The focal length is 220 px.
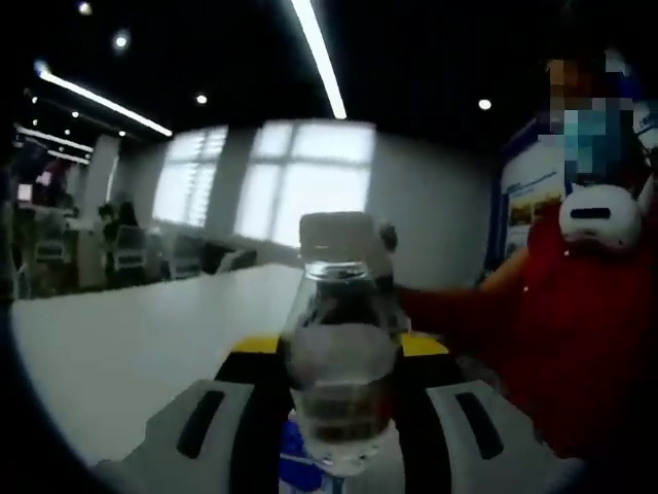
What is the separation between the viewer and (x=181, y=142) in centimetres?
319.9

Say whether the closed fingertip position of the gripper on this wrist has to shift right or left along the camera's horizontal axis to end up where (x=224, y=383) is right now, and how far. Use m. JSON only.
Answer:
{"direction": "left", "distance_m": 0.040}

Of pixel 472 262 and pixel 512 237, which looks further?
pixel 472 262

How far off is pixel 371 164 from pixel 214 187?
240.3 centimetres

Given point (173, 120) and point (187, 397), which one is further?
point (173, 120)

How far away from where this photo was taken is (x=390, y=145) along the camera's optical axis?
8.281ft

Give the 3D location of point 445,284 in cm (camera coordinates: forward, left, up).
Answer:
(233.5, -127.8, -51.2)

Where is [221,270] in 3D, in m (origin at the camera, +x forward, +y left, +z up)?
(1.399, 0.834, -0.206)

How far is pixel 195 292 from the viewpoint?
3.007 feet

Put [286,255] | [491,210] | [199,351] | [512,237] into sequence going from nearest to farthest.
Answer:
[199,351] < [512,237] < [491,210] < [286,255]

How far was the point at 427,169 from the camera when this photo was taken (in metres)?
2.424

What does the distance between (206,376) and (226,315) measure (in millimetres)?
415

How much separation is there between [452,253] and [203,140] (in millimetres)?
4346

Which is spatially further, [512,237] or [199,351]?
[512,237]

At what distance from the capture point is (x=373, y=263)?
0.624 feet

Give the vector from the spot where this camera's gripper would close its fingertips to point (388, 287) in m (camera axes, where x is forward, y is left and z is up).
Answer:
(0.073, -0.049, 0.007)

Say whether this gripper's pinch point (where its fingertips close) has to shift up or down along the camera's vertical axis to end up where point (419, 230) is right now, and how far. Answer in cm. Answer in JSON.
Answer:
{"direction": "up", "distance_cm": 18.2}

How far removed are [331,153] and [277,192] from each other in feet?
2.922

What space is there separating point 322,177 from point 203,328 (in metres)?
2.384

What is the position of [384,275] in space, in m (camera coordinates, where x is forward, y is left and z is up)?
(0.193, -0.042, -0.031)

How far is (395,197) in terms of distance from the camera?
2499 mm

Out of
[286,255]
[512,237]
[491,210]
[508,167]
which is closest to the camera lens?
[512,237]

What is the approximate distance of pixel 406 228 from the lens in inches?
96.81

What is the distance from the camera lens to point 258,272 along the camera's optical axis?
5.698ft

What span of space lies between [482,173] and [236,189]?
134.47 inches

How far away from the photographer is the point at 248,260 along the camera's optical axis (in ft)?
9.271

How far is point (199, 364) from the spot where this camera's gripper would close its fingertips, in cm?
54.3
